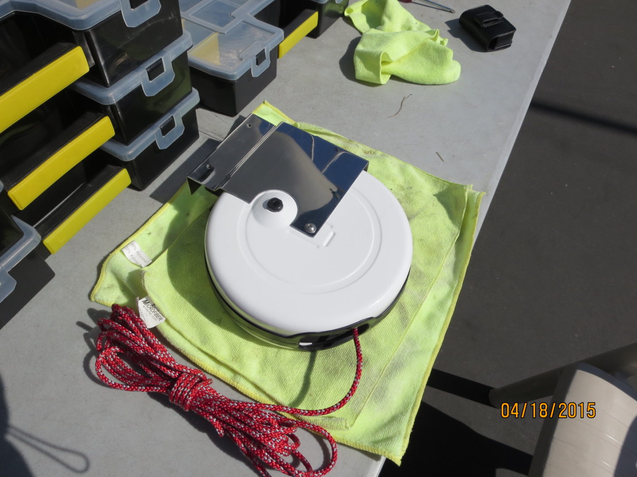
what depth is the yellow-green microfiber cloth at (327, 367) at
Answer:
I'd estimate 71.4 centimeters.
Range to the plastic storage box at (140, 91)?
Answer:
Maybe 73.8 centimeters.
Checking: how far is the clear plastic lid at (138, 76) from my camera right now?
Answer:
Around 71.1 centimeters.
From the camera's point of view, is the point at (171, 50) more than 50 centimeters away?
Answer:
Yes
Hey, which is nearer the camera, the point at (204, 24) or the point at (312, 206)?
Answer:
The point at (312, 206) is closer.
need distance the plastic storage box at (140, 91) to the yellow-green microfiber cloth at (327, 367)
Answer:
Roughly 42.7 centimeters.
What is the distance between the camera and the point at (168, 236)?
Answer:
It's 80.5 centimeters away.
